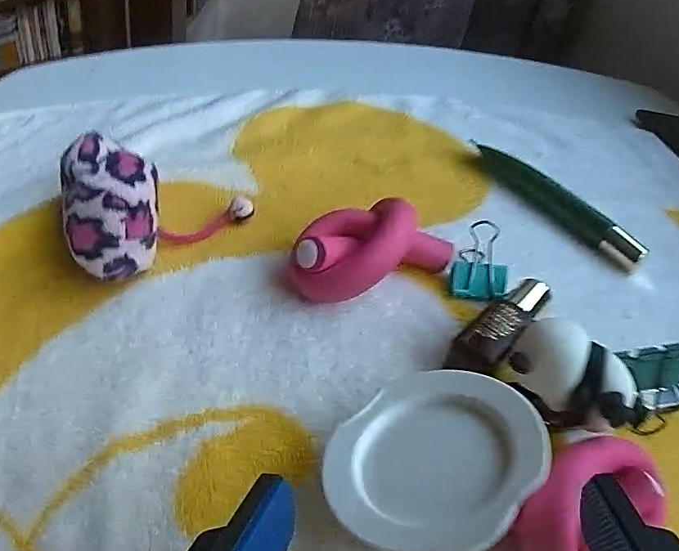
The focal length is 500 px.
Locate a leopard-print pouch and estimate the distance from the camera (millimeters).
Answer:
(108,205), 184 millimeters

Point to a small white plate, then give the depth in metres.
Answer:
(433, 464), 0.137 metres

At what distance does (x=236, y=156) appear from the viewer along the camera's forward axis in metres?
0.29

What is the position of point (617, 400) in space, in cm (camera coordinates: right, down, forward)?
(9.1, 4.0, 14.3)

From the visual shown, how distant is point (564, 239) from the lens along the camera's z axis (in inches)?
10.20

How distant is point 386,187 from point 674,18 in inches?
23.51

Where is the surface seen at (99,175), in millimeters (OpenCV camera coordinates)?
(-100, -43, 189)

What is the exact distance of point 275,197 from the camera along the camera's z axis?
264mm

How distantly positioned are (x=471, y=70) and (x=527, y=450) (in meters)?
0.41

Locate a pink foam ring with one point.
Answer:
(554, 516)

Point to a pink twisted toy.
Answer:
(361,252)

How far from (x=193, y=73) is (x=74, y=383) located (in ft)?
0.99

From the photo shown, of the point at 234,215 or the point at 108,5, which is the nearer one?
the point at 234,215

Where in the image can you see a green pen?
(555, 203)

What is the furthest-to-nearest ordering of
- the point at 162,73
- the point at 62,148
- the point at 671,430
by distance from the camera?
1. the point at 162,73
2. the point at 62,148
3. the point at 671,430

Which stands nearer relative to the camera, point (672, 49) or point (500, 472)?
point (500, 472)

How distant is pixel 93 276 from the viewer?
0.21 m

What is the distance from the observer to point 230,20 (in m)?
2.58

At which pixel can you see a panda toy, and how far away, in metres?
[582, 369], 0.151 metres

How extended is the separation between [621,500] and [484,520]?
44mm

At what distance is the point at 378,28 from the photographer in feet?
2.20

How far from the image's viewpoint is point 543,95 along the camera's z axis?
420 millimetres

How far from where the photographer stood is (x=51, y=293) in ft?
0.68
